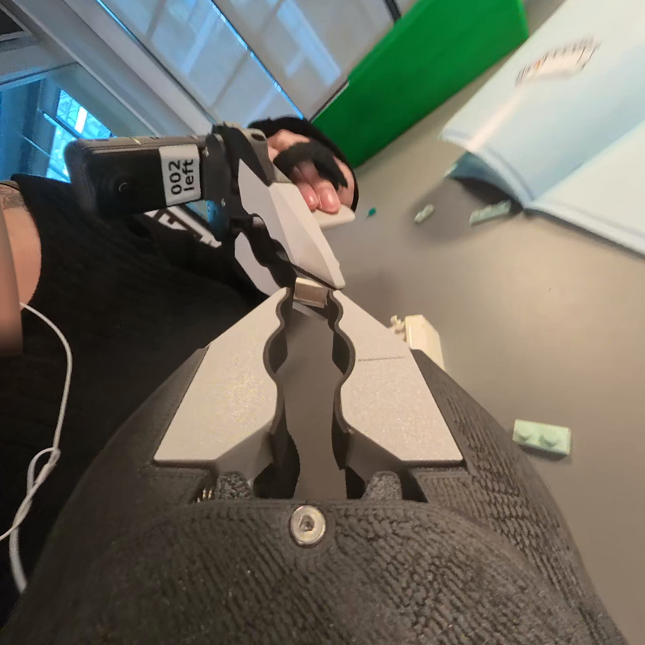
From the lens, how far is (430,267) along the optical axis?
0.217 meters

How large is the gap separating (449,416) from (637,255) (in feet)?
0.407

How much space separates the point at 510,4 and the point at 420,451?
47.3 cm

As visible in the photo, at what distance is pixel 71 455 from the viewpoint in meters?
0.182

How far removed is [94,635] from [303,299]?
12.0 centimetres

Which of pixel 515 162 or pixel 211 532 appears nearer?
pixel 211 532

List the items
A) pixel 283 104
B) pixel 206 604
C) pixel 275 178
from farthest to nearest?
pixel 283 104, pixel 275 178, pixel 206 604

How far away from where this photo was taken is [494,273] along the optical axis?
17.4 centimetres

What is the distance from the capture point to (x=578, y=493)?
9.9 centimetres

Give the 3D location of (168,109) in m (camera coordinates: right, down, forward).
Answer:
(-1.478, -2.036, 2.747)

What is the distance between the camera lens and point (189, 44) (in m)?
2.436

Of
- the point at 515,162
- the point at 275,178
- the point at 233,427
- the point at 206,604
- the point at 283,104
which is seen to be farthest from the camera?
the point at 283,104

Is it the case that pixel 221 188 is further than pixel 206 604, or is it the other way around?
pixel 221 188

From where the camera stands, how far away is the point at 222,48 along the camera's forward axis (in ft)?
7.930

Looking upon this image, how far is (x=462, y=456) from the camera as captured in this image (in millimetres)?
66

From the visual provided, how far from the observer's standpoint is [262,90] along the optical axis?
101.89 inches

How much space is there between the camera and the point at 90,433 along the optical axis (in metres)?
0.192

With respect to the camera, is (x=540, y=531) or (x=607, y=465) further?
(x=607, y=465)

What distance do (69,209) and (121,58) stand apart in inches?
139.54

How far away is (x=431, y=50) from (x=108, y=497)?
502 mm

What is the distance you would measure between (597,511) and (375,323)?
86mm

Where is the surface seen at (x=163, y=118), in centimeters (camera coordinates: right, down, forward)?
(-149.4, -191.0, 269.3)

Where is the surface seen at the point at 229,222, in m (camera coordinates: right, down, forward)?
(-0.065, -0.070, 0.204)
